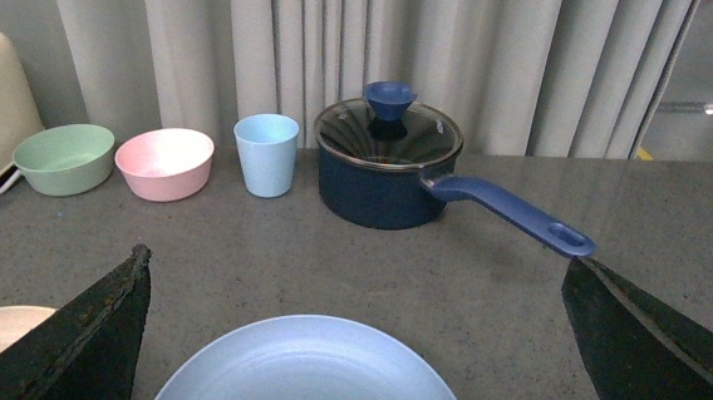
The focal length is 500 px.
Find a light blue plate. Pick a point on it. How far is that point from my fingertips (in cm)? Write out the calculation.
Where the fingertips would meet: pixel (351, 270), depth ≈ 10.0 cm
Light blue plate: pixel (305, 390), depth ≈ 37.5 cm
Ahead = object depth - fingertip depth = 37.5 - 10.0 = 27.5 cm
Right of the fingertips ≈ -1.3 cm
Down from the fingertips ≈ 15.3 cm
Straight-line distance = √(ahead² + right² + down²) = √(27.5² + (-1.3)² + 15.3²) = 31.5 cm
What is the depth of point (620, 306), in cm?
8.3
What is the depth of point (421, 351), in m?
0.416
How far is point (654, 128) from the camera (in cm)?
68.6
